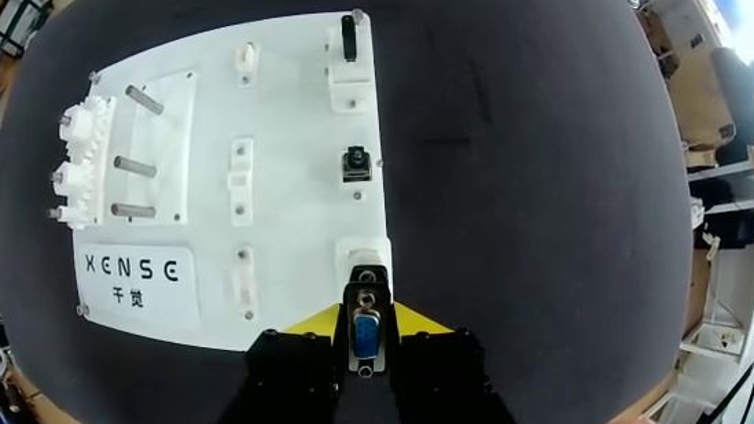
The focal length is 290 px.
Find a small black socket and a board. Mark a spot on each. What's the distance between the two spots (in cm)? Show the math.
Small black socket: at (356, 163), depth ~ 16.2 cm
Board: at (301, 227), depth ~ 18.0 cm
Difference in the image plane ~ 5.2 cm
Depth difference = 18.0 - 16.2 = 1.8 cm
Total distance = sqrt(difference in the image plane**2 + depth difference**2) = sqrt(5.2**2 + 1.8**2) = 5.5 cm
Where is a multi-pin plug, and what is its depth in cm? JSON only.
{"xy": [366, 339], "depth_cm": 9.6}
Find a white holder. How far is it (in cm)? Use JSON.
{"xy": [350, 83], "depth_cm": 17.1}
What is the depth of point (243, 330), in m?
0.17
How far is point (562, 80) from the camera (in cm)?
22.0
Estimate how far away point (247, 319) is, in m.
0.17
